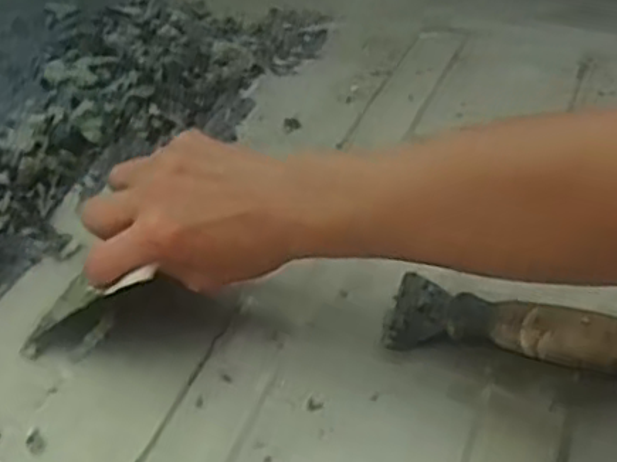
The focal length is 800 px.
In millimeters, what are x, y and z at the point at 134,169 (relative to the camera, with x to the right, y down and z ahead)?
(-101, -36, 460)

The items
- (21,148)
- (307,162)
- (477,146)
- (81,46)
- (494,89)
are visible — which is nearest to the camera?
(477,146)

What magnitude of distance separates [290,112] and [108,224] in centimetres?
24.9

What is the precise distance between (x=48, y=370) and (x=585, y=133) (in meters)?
0.325

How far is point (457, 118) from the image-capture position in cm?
65.7

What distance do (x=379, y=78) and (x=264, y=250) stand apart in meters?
0.315

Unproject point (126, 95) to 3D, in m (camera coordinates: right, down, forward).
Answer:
(-0.149, -0.111, 0.651)

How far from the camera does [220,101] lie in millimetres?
673

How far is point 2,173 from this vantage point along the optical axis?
0.589m

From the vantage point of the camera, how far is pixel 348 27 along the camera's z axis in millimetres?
806

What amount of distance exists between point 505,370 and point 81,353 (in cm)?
24.8

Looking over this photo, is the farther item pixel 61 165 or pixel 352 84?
pixel 352 84

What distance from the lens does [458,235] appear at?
0.408m

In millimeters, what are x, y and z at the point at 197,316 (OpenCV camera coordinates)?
(-69, 53, 494)

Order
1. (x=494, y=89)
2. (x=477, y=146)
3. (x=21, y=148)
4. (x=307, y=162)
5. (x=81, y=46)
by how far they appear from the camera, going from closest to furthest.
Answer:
(x=477, y=146), (x=307, y=162), (x=21, y=148), (x=494, y=89), (x=81, y=46)

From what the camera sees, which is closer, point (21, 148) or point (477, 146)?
point (477, 146)

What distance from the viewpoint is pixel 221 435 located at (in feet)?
1.380

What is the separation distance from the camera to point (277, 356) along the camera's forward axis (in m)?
0.457

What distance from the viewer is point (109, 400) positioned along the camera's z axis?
1.486 feet

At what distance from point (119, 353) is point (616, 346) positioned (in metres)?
0.281

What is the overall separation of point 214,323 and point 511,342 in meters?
0.174

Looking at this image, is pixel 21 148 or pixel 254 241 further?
pixel 21 148

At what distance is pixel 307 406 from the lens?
43.4cm
